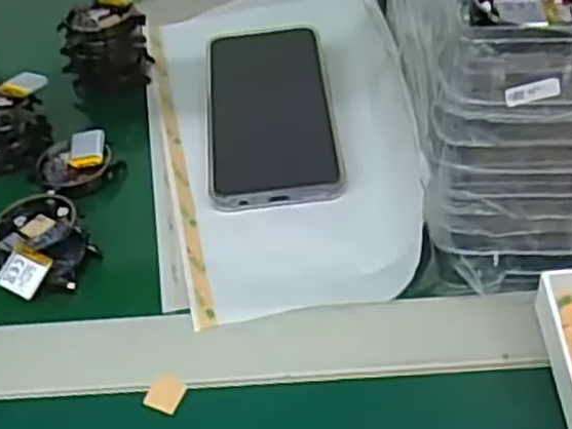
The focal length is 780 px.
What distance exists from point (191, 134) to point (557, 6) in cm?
24.4

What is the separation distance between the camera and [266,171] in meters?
0.45

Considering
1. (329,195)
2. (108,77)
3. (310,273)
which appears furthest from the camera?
(108,77)

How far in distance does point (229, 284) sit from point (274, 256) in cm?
3.0

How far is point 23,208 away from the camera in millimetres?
425

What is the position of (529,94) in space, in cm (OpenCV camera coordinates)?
(9.2, -4.5, 29.2)

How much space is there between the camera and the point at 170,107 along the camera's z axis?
509mm

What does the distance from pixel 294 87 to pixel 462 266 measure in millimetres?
193

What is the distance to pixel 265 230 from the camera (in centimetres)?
42.1

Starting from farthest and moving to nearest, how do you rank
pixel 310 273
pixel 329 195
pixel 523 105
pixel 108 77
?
pixel 108 77 > pixel 329 195 > pixel 310 273 > pixel 523 105

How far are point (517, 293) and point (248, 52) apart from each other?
0.26 metres

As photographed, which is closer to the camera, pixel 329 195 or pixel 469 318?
pixel 469 318

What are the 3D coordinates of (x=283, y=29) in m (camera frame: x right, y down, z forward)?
(-0.001, -0.130, 0.545)

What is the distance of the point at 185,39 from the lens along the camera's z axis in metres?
0.56

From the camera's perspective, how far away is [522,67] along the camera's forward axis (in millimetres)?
305

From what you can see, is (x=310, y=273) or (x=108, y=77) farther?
(x=108, y=77)

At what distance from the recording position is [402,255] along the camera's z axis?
39.2 cm

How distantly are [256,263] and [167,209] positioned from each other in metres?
0.07

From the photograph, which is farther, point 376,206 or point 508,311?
point 376,206

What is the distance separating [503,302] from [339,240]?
93mm

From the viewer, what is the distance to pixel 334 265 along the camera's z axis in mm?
396

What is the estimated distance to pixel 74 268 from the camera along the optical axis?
0.41 m

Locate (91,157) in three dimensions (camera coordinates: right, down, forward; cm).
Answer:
(-11.7, -3.4, 46.9)
